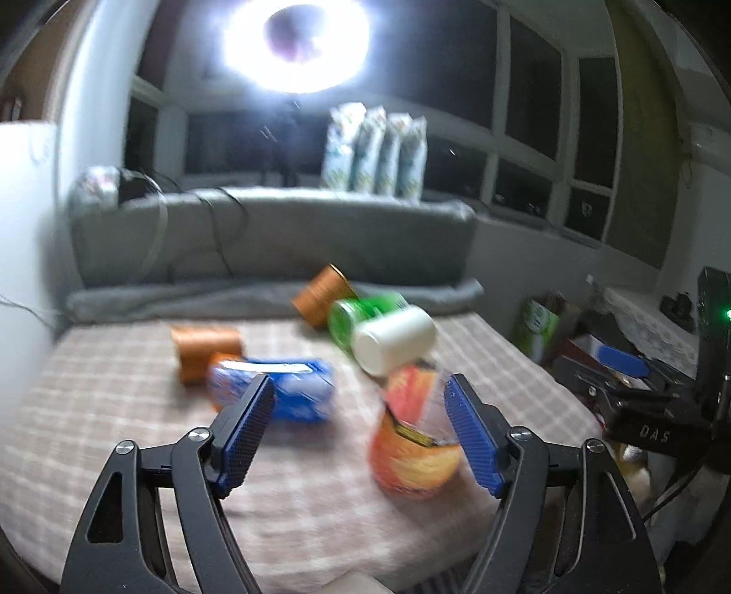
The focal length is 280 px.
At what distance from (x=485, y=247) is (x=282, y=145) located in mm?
486

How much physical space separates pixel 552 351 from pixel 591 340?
18.5 cm

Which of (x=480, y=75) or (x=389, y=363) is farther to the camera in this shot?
(x=480, y=75)

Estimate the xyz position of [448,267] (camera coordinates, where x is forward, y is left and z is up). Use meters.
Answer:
(0.586, -0.192, 0.079)

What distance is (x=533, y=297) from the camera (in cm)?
73.1

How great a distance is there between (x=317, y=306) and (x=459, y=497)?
1.039ft

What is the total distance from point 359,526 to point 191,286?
43.5 cm

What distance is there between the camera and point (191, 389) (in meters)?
0.286

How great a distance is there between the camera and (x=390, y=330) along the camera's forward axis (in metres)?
0.344

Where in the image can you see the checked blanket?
[114,411]

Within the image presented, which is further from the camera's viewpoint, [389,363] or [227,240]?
[227,240]

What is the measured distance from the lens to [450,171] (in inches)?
51.56

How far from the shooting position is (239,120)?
92.9 cm

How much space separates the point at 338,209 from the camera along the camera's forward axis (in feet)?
1.520

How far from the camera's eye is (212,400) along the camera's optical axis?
9.32 inches

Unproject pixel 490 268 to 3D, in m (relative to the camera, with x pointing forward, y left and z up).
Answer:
(0.624, -0.316, 0.086)

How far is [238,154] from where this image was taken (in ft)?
3.324

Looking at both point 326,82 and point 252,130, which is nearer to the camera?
point 326,82
